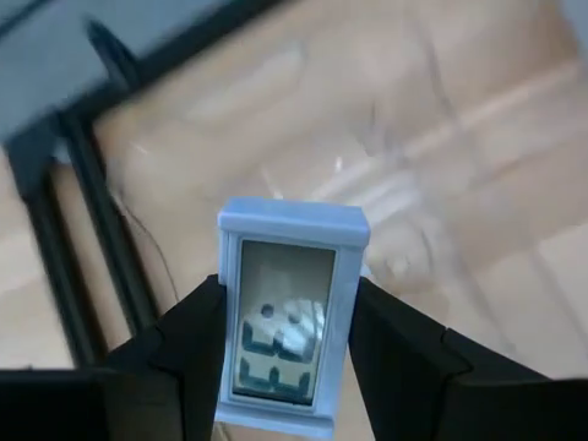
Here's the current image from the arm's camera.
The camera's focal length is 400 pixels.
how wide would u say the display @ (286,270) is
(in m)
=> 0.02 meters.
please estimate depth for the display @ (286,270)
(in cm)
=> 10 centimeters.
